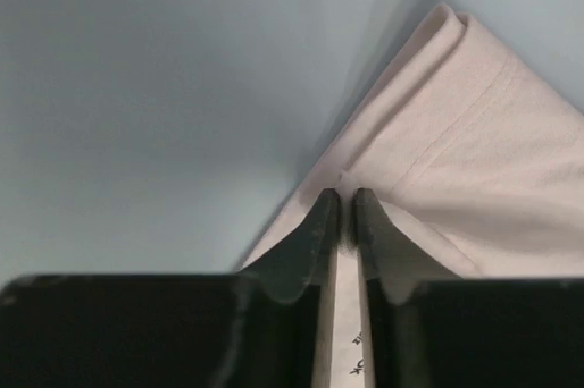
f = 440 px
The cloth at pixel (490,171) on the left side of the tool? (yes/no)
no
